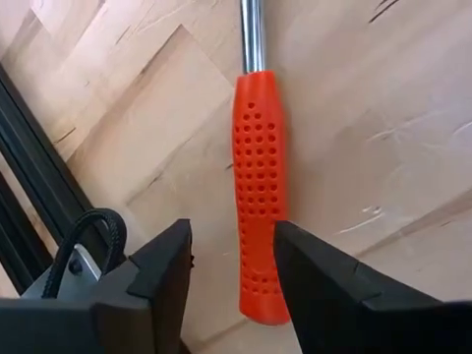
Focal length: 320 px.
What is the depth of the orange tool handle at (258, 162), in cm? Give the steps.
Real size ≈ 2.2 cm
Endpoints: (232, 163), (285, 161)
Size in pixels = √((285 - 232)² + (163 - 161)²) = 53 px
Distance = focal length × real size / size in pixels = 320 × 2.2 / 53 = 13.3 cm
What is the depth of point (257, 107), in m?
0.128
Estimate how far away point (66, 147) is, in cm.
19.2
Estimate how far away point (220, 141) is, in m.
0.152
